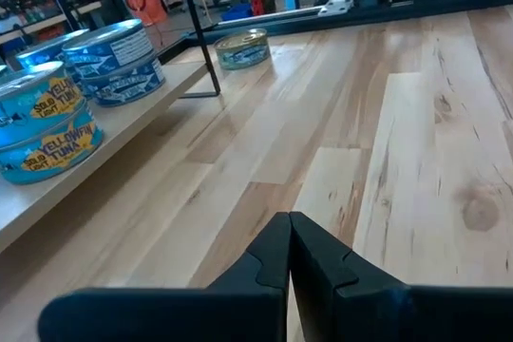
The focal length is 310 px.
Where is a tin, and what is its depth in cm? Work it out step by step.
Location: (34, 160)
Opposite edges: (37, 136), (54, 175)
Span in pixels = √((54 − 37)² + (175 − 136)²) = 43 px
Actual span ≈ 3.2 cm
Distance = focal length × actual span ÷ span in pixels = 310 × 3.2 ÷ 43 = 23.1 cm
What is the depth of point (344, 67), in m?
0.385
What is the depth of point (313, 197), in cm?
21.7
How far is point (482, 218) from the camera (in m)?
0.172
